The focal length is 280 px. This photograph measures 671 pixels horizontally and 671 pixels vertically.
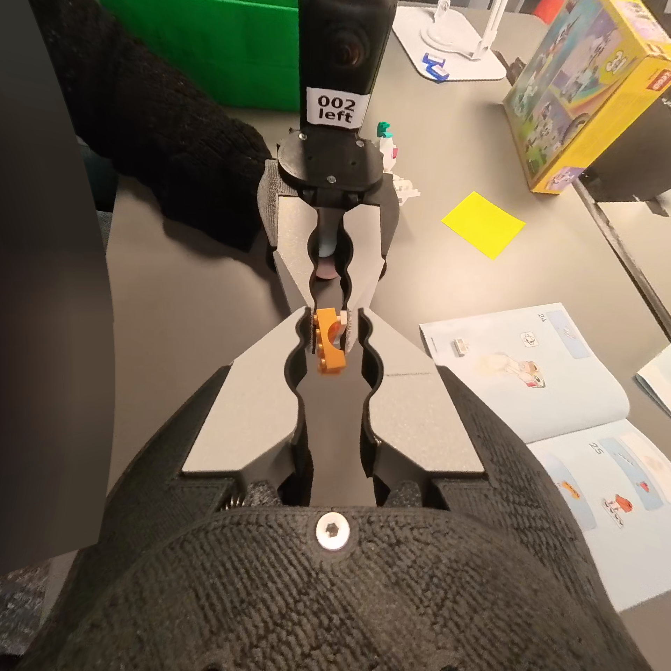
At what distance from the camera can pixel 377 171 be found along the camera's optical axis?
192mm

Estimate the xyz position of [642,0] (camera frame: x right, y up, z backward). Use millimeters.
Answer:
(1357, 1481, -1245)

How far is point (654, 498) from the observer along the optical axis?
0.743ft

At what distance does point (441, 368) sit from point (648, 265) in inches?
17.81

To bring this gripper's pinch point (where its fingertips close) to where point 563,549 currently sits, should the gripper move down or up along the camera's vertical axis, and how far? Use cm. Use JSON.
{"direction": "down", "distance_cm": 5.2}

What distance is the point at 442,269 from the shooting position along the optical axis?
0.314 meters

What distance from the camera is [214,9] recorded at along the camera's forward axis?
0.923ft

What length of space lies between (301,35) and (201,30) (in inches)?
10.36

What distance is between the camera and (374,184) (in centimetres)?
18.9

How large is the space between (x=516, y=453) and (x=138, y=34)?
482 mm

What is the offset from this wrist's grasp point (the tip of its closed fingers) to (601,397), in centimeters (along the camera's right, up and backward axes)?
(25.1, -7.2, -11.2)

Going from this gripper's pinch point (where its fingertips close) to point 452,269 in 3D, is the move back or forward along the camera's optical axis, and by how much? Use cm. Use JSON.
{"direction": "forward", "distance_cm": 16.1}

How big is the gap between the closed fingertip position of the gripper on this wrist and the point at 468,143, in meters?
0.412

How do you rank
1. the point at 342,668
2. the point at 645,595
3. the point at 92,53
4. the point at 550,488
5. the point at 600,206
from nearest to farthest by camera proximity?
the point at 342,668
the point at 550,488
the point at 645,595
the point at 92,53
the point at 600,206

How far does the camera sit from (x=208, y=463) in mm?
65

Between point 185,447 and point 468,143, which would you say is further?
point 468,143

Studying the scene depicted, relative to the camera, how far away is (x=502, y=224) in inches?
13.81

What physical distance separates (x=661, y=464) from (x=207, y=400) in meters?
0.363

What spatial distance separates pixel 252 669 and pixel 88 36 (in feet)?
1.356

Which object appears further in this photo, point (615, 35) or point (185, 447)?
point (615, 35)

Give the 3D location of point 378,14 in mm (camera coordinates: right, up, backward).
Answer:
(20, 145, -127)

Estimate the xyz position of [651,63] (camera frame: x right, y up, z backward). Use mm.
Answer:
(289, 248, -257)

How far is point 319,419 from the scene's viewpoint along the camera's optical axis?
9.33 inches

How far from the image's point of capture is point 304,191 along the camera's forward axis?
0.183 metres

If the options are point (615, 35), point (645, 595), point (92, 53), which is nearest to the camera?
point (645, 595)

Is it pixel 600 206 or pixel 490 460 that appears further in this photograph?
pixel 600 206

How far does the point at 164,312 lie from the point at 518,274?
1.231 ft
